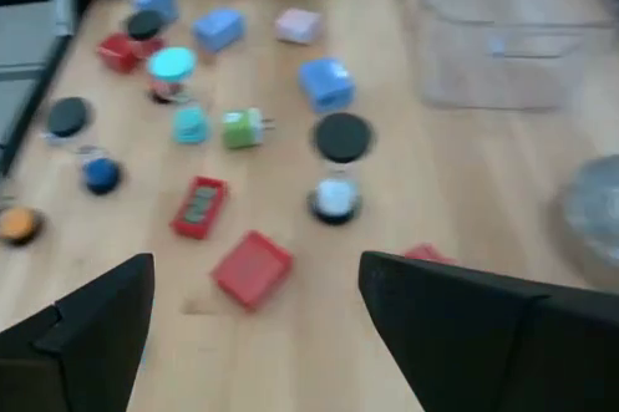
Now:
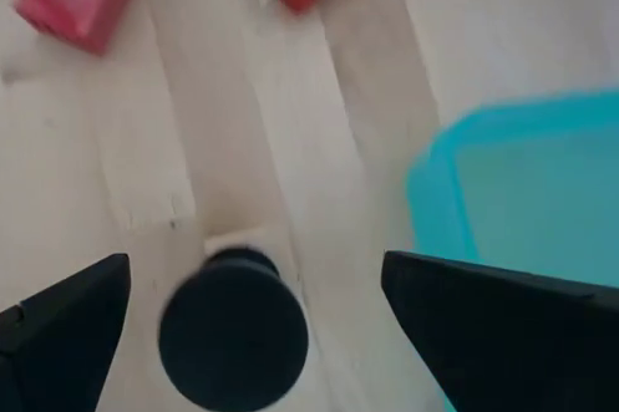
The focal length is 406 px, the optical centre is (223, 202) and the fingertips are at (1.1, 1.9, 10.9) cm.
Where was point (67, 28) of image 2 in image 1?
[241, 294]
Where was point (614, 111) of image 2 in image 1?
out of view
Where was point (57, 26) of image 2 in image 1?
[237, 291]
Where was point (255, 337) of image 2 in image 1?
out of view
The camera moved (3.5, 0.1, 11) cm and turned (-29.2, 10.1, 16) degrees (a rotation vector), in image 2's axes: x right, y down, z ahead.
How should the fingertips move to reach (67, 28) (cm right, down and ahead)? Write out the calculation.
Same point in image 1: (241, 294)
Lens distortion: small
With the camera's turn undone = (241, 294) rotated by (29.2, -10.1, -16) degrees = (164, 86)
Disparity in x = 164 - 67 = 97 px
Pixels from centre = 164 - 223 = -59 px
Depth = (focal length · move right - pixels from centre · move ahead) / disparity = (406 · 3.5 - (-59) · 11) / 97 = (1421 - (-649)) / 97 = 2070 / 97 = 21.3 cm
Right of the camera = (x - centre x) · depth / focal length = (67 - 223) · 21.3 / 406 = -8.2 cm
Down from the camera = (y - centre y) · depth / focal length = (28 - 202) · 21.3 / 406 = -9.1 cm
Offset = (right, down, depth) - fingertips = (-8.2, -9.1, 21.3) - (1.1, 1.9, 10.9) = (-9.3, -11.0, 10.4) cm
Between the fingers? no
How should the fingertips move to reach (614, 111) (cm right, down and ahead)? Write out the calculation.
Same point in image 1: out of view, so can't triangulate
Depth ≈ 21.1 cm
Right of the camera ≈ 20.6 cm
Down from the camera ≈ -4.8 cm
Offset = (right, down, depth) - fingertips = (20.6, -4.8, 21.1) - (1.1, 1.9, 10.9) = (19.5, -6.7, 10.2) cm
Between the fingers? no
